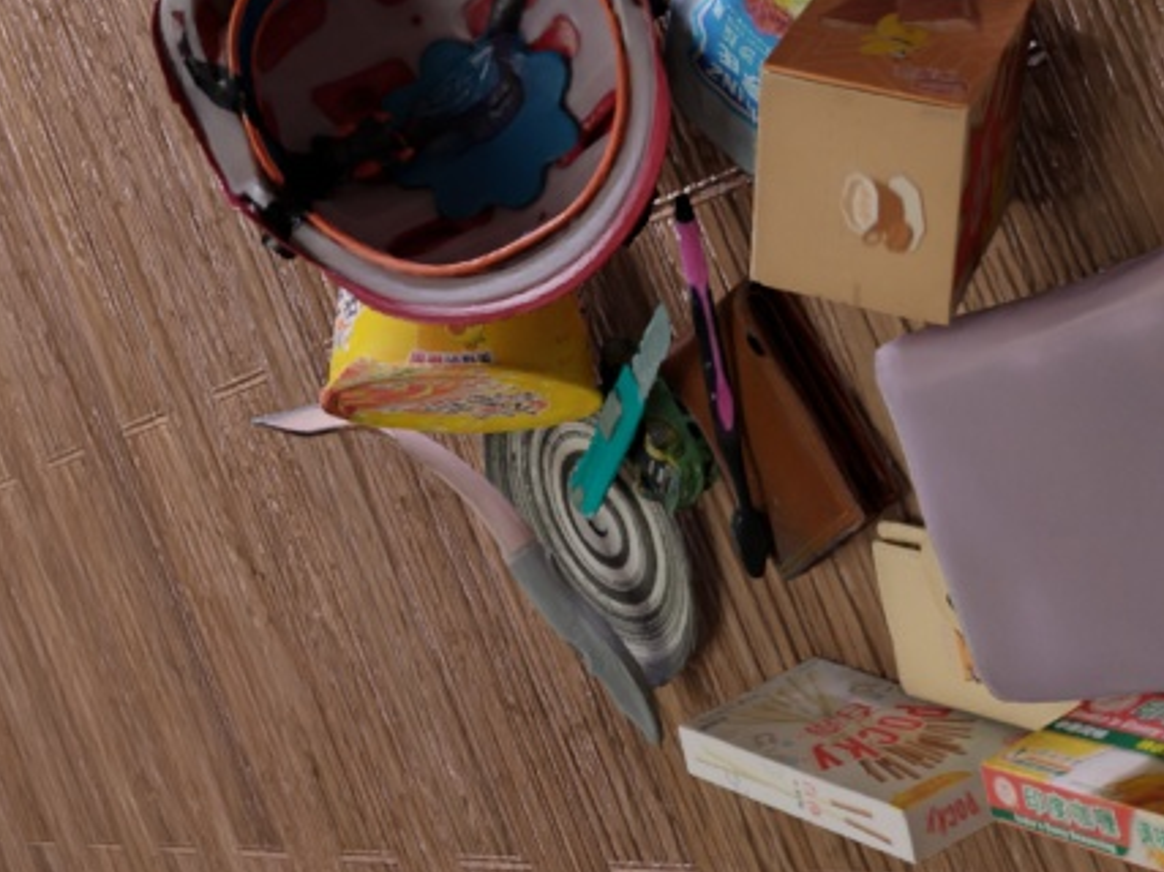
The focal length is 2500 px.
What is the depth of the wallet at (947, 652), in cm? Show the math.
Endpoints: (875, 527), (1049, 723)
Actual size ≈ 10.9 cm
Apparent size = √((1049 − 875)² + (723 − 527)²) = 262 px
Distance from the camera = focal length × actual size ÷ apparent size = 2500 × 10.9 ÷ 262 = 104.0 cm
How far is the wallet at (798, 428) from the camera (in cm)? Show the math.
Endpoints: (759, 285), (790, 578)
Actual size ≈ 13.2 cm
Apparent size = √((790 − 759)² + (578 − 285)²) = 295 px
Distance from the camera = focal length × actual size ÷ apparent size = 2500 × 13.2 ÷ 295 = 111.9 cm
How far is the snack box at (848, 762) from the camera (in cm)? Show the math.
Endpoints: (700, 717), (987, 825)
Actual size ≈ 13.4 cm
Apparent size = √((987 − 700)² + (825 − 717)²) = 307 px
Distance from the camera = focal length × actual size ÷ apparent size = 2500 × 13.4 ÷ 307 = 109.1 cm
